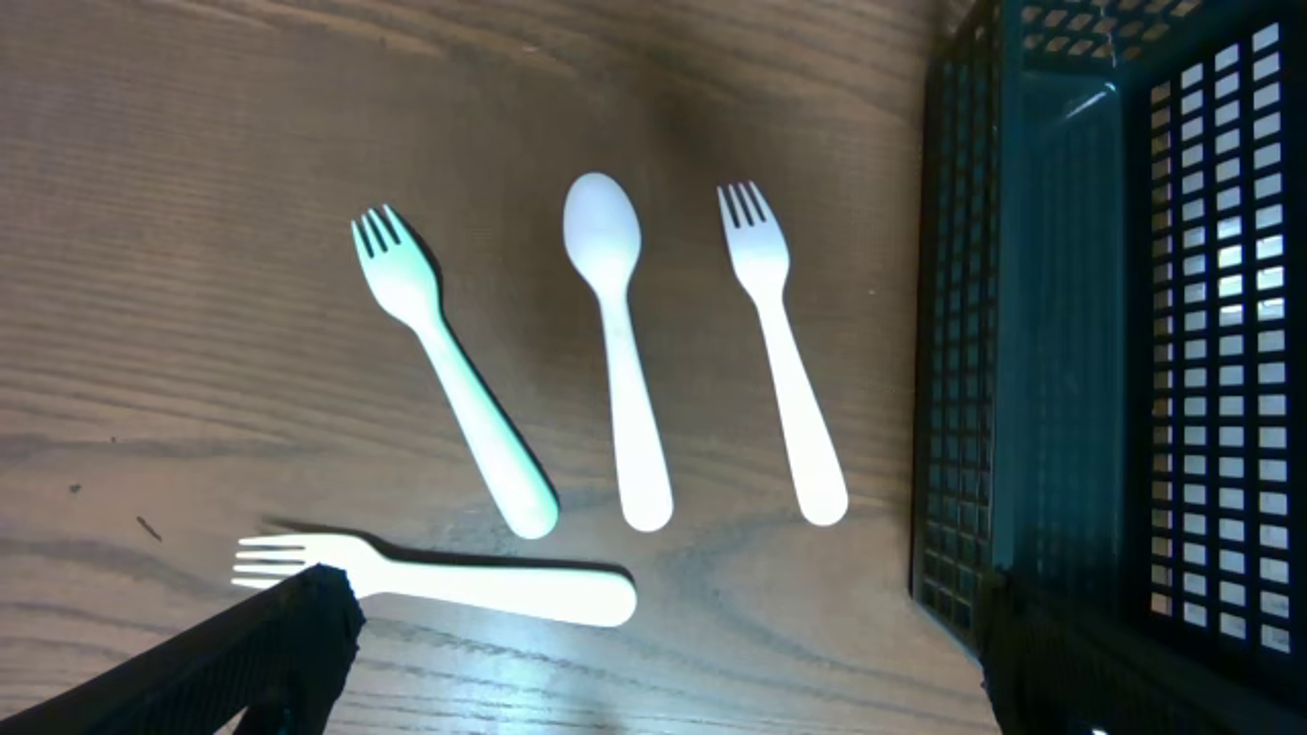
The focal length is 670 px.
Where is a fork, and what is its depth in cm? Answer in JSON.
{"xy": [756, 241], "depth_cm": 29.9}
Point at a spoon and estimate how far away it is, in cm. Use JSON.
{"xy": [601, 225], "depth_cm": 29.2}
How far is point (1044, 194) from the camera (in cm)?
31.8
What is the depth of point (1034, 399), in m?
0.309
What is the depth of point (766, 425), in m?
0.299
